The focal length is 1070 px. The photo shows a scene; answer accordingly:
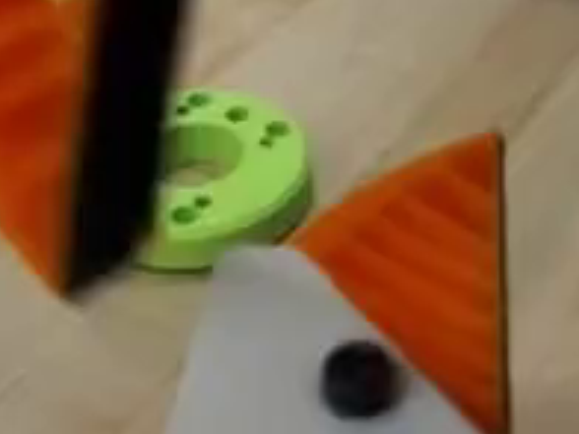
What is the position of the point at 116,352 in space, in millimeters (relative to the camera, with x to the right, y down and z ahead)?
(-55, 44, 379)

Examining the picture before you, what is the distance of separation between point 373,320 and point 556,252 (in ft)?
0.94

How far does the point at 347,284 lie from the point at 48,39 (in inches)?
2.13

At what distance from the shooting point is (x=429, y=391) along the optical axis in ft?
0.39

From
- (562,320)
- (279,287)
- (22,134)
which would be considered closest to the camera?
(279,287)

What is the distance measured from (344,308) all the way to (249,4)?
0.43 metres

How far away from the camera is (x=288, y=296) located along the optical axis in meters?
0.12

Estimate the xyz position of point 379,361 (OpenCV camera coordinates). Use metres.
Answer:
(0.010, 0.016, 0.120)

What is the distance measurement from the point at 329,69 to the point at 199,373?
0.39 m

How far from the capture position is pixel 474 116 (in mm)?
462

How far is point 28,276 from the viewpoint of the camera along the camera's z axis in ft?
1.34

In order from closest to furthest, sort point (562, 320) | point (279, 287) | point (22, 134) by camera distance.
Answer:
point (279, 287) → point (22, 134) → point (562, 320)

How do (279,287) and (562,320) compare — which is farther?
(562,320)

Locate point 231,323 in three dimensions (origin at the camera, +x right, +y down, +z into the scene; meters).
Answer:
(-0.006, 0.011, 0.122)

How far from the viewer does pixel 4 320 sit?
15.50 inches

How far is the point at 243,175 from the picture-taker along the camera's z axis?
410 mm

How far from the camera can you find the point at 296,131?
42.8 cm

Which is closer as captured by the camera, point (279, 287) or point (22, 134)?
point (279, 287)

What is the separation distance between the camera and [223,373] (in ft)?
0.39

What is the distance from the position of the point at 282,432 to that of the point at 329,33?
0.41m

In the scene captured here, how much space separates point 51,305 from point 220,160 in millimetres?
85

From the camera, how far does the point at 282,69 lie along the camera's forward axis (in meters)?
0.50
